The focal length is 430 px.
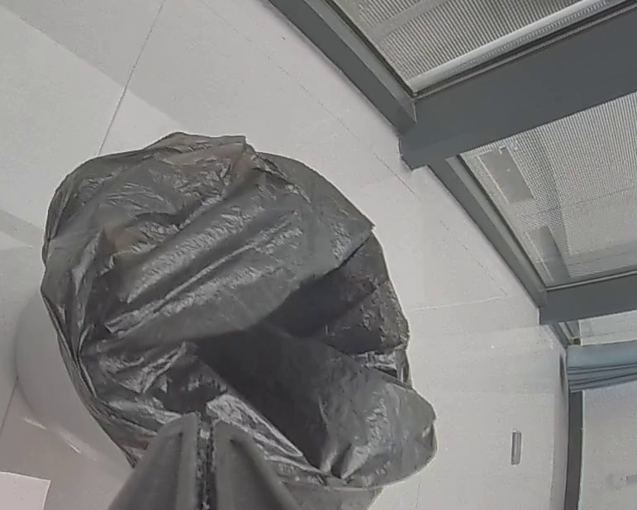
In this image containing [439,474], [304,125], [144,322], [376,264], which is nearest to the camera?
[144,322]

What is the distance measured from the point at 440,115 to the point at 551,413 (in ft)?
6.08

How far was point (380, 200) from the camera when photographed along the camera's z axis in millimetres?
884

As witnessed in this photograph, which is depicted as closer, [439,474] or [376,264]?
[376,264]

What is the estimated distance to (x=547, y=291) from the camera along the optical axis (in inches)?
82.19

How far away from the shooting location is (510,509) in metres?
1.40

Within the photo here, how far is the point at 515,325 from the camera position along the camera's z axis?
1647mm

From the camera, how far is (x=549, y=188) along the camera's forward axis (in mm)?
1354

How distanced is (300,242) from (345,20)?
2.567 ft

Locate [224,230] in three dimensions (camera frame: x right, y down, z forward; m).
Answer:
(-0.038, -0.010, 0.172)

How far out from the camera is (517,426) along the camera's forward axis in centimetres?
152.1

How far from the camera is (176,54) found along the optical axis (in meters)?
0.51

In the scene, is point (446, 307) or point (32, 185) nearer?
point (32, 185)

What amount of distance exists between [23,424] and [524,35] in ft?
3.58

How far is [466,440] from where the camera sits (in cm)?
107.0

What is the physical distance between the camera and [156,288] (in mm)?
141

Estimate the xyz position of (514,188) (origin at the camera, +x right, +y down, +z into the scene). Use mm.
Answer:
(630, -197, 1364)

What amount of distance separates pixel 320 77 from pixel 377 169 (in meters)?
0.23

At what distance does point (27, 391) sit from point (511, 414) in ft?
5.06

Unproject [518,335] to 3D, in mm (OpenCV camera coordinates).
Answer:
(774, 310, 1658)

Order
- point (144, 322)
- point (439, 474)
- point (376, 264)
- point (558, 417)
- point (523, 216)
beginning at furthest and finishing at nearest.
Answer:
point (558, 417) → point (523, 216) → point (439, 474) → point (376, 264) → point (144, 322)

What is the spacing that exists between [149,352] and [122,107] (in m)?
0.38
